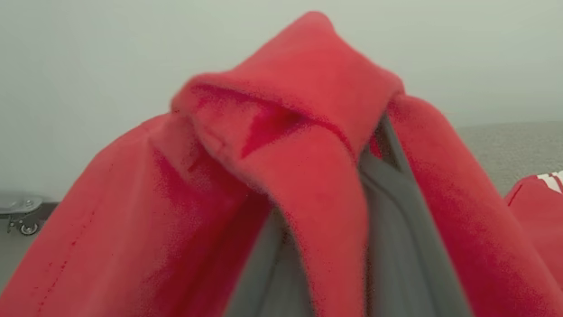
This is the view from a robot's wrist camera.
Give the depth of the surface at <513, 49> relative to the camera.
From the viewpoint of this photo, the surface at <513, 49> is 28.0 inches away.
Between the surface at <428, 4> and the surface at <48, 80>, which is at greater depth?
Depth comparison of the surface at <428, 4> and the surface at <48, 80>: the farther is the surface at <48, 80>.
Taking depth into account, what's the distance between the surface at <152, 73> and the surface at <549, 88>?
In the real scene, the surface at <152, 73> and the surface at <549, 88> are separated by 28.9 inches, point to point.
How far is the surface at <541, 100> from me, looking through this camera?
The estimated depth of the surface at <541, 100> from the camera is 29.6 inches.
